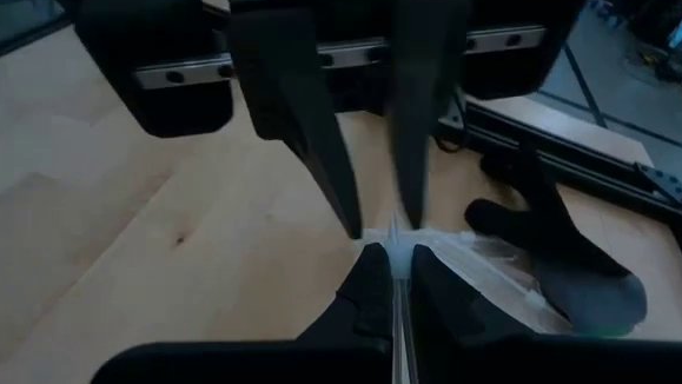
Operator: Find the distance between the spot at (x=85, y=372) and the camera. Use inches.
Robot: 8.3
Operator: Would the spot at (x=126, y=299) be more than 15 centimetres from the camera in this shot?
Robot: Yes.
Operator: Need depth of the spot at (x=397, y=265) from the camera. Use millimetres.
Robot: 90
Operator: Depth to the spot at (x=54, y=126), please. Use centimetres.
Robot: 32.5
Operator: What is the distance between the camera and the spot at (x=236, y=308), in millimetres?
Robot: 255
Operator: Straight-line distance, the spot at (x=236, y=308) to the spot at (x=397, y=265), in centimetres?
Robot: 19.4
